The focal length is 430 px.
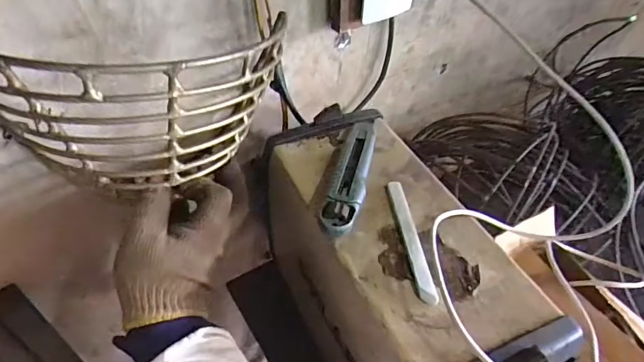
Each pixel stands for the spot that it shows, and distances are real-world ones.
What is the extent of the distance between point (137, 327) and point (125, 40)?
0.789ft

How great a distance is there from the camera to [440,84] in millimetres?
653

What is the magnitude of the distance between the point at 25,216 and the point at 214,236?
22.3 centimetres

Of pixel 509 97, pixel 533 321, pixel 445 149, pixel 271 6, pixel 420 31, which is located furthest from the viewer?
pixel 509 97

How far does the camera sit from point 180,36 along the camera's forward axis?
0.402m

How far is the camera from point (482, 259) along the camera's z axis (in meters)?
0.347

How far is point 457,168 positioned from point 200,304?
40.4cm

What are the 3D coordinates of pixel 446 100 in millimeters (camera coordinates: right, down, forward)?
(198, -128, 689)

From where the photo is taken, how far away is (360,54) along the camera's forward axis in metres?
0.533

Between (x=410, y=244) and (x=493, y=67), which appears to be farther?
(x=493, y=67)

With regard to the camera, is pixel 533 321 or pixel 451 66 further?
pixel 451 66

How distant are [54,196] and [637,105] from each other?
2.766 ft

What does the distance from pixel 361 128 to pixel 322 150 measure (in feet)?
0.149

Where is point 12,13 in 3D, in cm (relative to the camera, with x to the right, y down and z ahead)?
(-23.2, -12.5, 32.4)

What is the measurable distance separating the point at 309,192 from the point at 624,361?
28.5 cm

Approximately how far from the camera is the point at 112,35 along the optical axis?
367mm

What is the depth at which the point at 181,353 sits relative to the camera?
32.1cm

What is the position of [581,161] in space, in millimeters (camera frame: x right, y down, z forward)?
(387, -29, 646)

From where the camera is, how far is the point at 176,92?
293mm

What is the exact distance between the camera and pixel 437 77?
2.092 ft

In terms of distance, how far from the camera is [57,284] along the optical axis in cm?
49.8

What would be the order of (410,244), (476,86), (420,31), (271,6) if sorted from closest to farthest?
1. (410,244)
2. (271,6)
3. (420,31)
4. (476,86)
